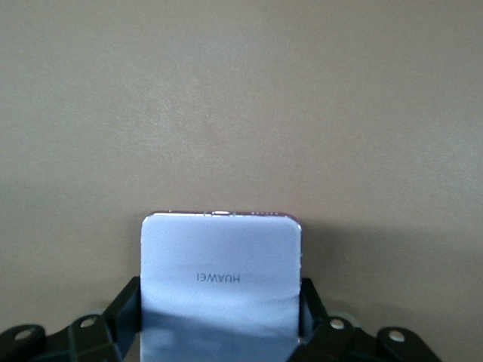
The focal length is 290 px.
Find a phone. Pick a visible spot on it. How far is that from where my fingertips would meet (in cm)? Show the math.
Where the fingertips would meet: pixel (224, 288), depth ≈ 16.4 cm
Phone: pixel (220, 271), depth ≈ 13.0 cm
Ahead = object depth - fingertip depth = 13.0 - 16.4 = -3.4 cm
Right of the fingertips ≈ 0.1 cm
Down from the fingertips ≈ -2.0 cm
Straight-line distance = √(ahead² + right² + down²) = √((-3.4)² + 0.1² + (-2.0)²) = 3.9 cm
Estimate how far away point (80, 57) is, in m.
0.153
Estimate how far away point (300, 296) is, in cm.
13.3
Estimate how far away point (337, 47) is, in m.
0.153
